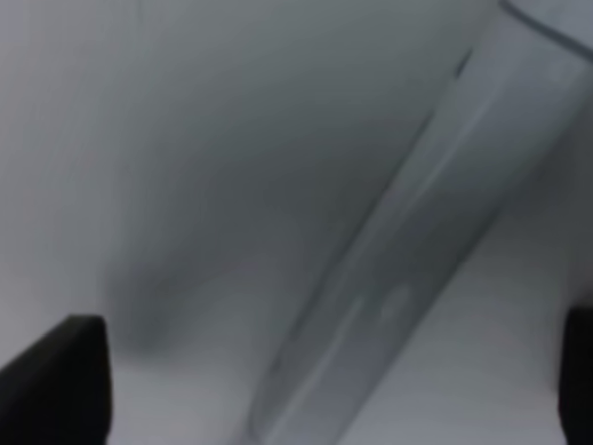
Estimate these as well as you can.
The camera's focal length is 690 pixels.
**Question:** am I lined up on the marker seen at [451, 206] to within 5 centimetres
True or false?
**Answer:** true

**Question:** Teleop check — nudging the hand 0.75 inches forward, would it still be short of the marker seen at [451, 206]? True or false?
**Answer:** false

